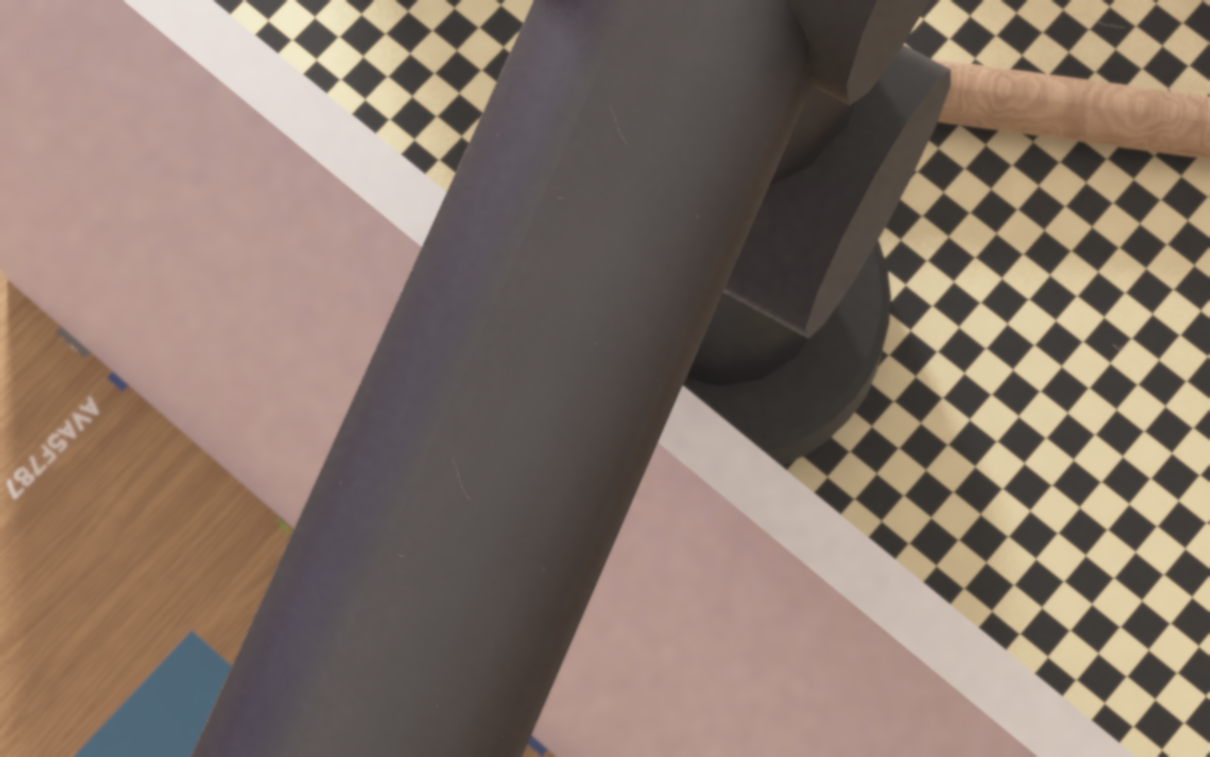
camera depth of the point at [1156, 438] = 109 centimetres.
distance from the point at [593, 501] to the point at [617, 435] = 2 centimetres.
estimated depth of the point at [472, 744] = 67 centimetres.
